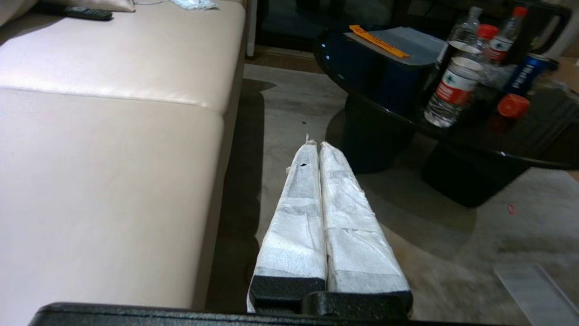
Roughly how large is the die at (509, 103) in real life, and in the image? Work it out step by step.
Real span ≈ 6.4 cm
Endpoints: (503, 97), (522, 114)
Span in the image = sqrt((522 - 503)^2 + (114 - 97)^2) = 25 px
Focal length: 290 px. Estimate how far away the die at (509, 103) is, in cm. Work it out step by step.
Depth = focal length * real span / span in the image = 290 * 6.4 / 25 = 74.2 cm
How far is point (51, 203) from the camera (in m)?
0.356
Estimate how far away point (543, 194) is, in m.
1.256
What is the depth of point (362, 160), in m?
1.141
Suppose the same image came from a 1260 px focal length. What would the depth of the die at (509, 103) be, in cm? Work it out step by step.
Depth = focal length * real span / span in the image = 1260 * 6.4 / 25 = 322.6 cm
